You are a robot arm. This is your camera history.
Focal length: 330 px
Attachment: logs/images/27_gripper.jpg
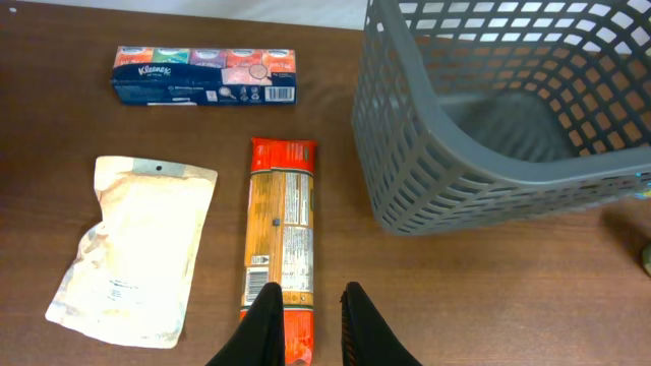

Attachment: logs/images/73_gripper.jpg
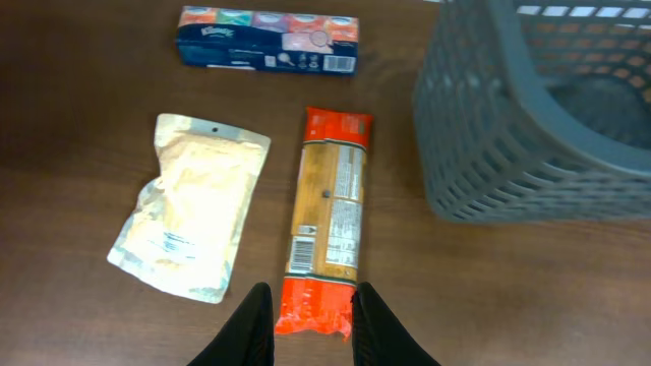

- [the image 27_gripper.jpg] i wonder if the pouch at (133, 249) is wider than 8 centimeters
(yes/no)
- yes
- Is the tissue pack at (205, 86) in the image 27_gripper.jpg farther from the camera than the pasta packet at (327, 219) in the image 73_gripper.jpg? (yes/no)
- yes
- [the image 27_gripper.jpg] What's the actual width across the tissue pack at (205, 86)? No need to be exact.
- 8 centimeters
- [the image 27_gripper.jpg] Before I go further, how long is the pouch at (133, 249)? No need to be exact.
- 23 centimeters
